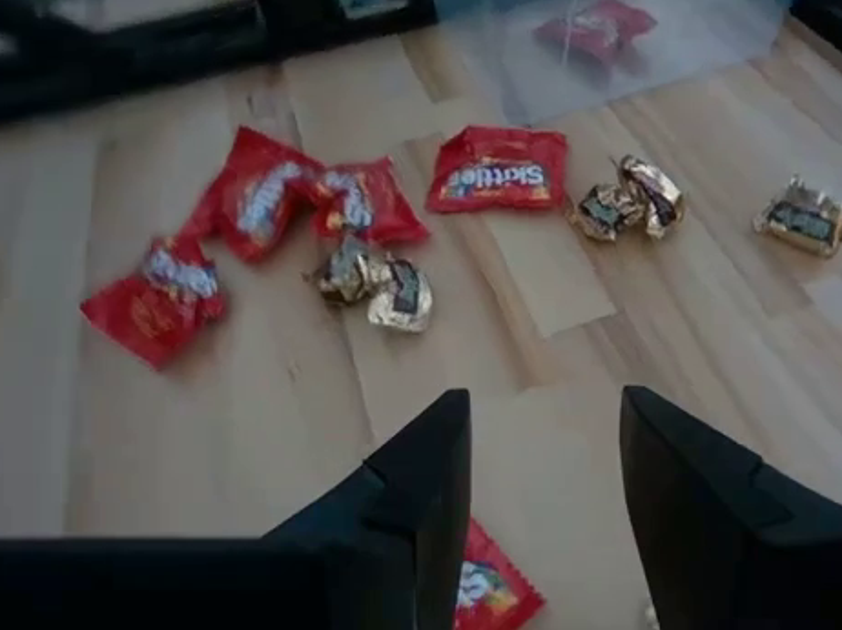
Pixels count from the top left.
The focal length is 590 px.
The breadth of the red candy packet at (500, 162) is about 7.8 cm.
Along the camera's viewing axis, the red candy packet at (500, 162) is 36.0 cm out.
